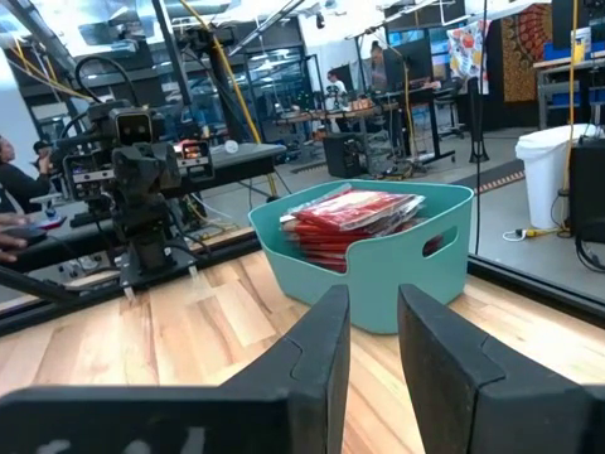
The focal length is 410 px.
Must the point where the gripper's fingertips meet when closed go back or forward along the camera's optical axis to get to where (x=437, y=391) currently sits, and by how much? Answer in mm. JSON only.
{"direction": "back", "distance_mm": 30}

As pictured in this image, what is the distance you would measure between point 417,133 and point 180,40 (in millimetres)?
4094

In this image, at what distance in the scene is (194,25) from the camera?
1291 mm

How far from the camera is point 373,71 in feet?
14.711

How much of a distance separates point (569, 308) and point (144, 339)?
1.645ft

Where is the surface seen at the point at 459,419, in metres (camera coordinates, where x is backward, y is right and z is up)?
(-0.068, 0.027, -0.033)

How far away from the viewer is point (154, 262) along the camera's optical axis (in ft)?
2.402

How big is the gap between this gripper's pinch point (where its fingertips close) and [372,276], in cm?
29.2

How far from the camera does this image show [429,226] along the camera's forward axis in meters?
0.387

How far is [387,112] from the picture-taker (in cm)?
461.3

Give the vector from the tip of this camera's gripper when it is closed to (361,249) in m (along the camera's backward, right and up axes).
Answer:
(-0.275, 0.035, -0.002)

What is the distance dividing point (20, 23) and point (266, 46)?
2.385 metres

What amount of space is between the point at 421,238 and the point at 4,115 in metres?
5.238

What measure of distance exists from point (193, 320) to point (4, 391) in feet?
0.714

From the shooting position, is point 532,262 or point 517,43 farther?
point 517,43

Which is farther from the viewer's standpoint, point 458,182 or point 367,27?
point 367,27

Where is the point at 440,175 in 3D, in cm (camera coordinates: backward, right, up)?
(-409.0, 141.4, 52.2)

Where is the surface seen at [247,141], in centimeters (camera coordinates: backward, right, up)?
(-138.0, -17.7, 28.1)

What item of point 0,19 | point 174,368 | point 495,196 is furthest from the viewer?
point 0,19

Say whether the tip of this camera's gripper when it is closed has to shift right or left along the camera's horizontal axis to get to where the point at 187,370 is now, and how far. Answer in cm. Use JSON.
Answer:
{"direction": "left", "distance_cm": 14.5}

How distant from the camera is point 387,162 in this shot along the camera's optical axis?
4.954m

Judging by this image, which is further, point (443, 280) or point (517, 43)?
point (517, 43)

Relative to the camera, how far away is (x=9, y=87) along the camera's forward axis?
14.501ft

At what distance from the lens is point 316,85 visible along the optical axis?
16.327 feet

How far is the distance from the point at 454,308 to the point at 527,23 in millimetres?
5304

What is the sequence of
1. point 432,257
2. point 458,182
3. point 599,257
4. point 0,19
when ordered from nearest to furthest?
point 432,257 < point 599,257 < point 458,182 < point 0,19

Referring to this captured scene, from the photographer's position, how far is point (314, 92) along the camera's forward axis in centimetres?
498.0
